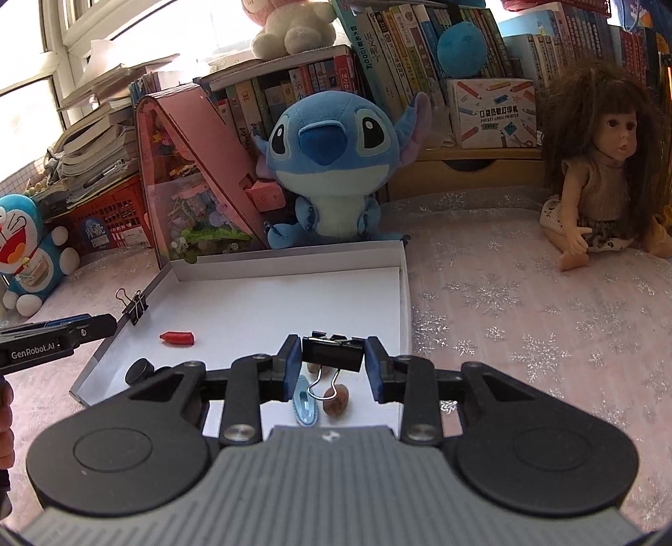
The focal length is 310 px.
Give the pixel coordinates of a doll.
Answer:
[605,168]

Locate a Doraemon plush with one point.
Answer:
(30,248)

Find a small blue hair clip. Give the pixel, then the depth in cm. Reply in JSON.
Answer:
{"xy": [305, 401], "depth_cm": 20.7}

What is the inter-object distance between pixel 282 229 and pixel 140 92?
32.3 centimetres

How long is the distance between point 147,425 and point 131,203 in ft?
1.731

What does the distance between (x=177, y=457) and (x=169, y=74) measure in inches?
20.87

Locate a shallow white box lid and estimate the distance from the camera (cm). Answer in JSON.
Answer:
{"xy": [290, 257], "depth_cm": 34.1}

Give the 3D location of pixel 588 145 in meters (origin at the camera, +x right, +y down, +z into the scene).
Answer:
(0.285, -0.135, 0.240)

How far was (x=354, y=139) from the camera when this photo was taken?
11.22 inches

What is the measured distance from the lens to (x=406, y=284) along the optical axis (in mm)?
259

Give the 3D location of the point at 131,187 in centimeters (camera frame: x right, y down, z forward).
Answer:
(-33.0, -13.0, 42.7)

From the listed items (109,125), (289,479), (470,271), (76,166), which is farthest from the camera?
(76,166)

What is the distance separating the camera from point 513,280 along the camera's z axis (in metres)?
0.276

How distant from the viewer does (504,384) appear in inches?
2.82

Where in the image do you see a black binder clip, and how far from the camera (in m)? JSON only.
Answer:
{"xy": [333, 352], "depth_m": 0.138}

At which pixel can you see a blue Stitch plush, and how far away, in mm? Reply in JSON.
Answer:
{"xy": [332, 156], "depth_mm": 289}

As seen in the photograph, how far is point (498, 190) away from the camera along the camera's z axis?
0.372 meters

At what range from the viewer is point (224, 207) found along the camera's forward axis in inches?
13.54

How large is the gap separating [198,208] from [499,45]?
481mm

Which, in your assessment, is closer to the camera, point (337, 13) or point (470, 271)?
point (470, 271)

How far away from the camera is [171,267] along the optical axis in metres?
0.380

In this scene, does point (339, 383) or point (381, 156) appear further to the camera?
point (381, 156)

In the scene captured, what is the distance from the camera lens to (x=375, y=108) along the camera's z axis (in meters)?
0.301
